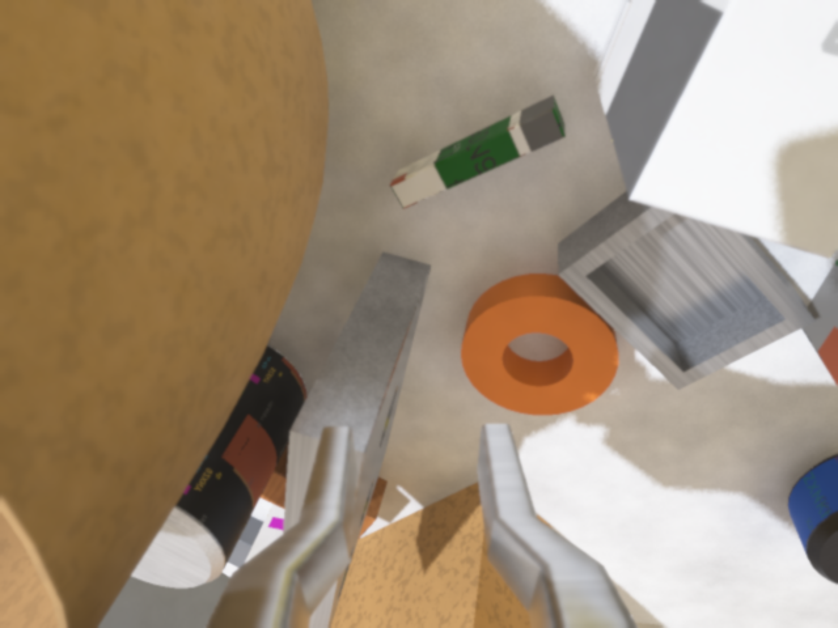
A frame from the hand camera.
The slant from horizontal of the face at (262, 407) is 90°.
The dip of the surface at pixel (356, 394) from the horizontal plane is 90°.
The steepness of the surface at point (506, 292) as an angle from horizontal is 90°.
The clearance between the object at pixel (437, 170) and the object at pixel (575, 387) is 6 cm.
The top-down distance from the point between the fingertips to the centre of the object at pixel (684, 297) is 8 cm.
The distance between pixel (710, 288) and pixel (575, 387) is 7 cm.
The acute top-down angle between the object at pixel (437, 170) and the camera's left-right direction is 29°.
